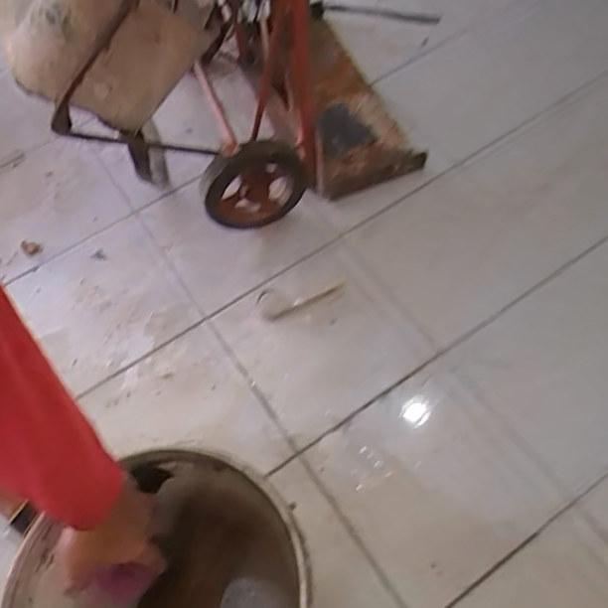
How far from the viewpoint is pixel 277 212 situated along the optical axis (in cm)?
110.6

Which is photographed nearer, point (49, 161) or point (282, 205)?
point (282, 205)

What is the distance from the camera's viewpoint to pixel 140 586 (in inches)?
23.65

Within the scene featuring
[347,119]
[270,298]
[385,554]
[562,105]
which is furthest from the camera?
[562,105]

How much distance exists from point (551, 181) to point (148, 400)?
0.94m

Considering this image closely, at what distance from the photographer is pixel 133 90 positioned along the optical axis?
2.825 feet

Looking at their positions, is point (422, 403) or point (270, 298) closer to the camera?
point (422, 403)

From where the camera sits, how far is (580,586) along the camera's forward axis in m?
0.85

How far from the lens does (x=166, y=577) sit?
701 mm

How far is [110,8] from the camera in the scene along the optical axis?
2.387ft

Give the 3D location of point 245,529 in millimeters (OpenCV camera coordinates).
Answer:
(-72, 278, 708)

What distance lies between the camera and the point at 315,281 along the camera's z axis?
1.07 metres

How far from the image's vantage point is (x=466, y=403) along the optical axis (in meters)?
0.96

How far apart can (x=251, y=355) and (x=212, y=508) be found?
336 mm

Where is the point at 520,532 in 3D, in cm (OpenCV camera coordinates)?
(32.6, 34.4, 86.6)

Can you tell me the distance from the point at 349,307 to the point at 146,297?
37.2 cm

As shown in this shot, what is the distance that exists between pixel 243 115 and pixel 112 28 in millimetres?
528

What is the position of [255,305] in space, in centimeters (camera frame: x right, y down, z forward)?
(-8.8, 0.3, 105.0)

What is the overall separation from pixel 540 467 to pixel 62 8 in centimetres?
95.7

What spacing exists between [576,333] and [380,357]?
0.43 metres

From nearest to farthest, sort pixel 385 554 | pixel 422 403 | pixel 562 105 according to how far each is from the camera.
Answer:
1. pixel 385 554
2. pixel 422 403
3. pixel 562 105

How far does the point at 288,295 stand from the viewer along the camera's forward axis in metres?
1.05

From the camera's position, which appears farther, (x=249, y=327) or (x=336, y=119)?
(x=336, y=119)
